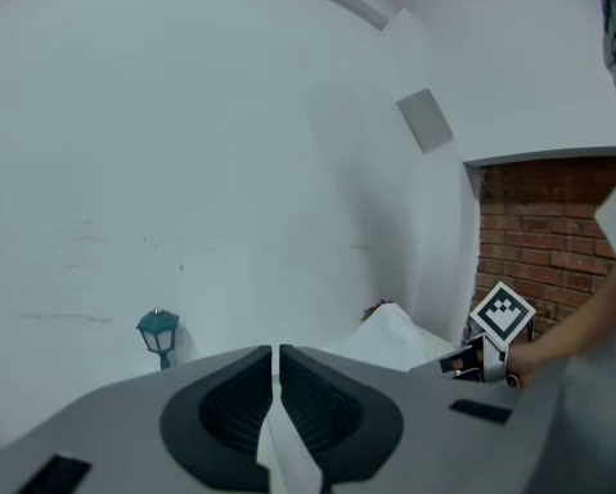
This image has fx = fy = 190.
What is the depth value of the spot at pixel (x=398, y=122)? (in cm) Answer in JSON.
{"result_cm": 67.1}
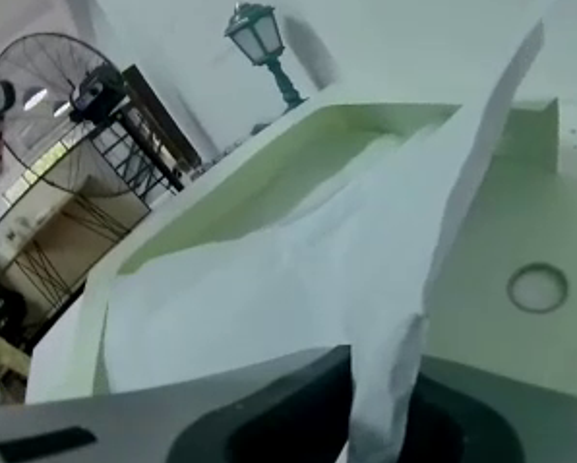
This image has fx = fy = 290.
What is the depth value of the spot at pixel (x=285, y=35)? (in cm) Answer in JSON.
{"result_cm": 39.4}
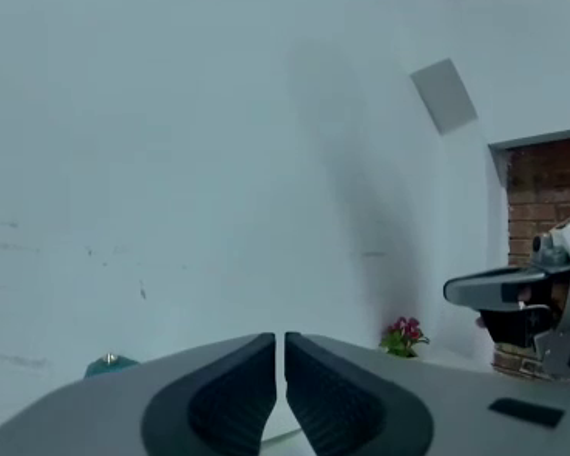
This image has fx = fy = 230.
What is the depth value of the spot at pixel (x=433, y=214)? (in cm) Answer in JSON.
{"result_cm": 68.4}
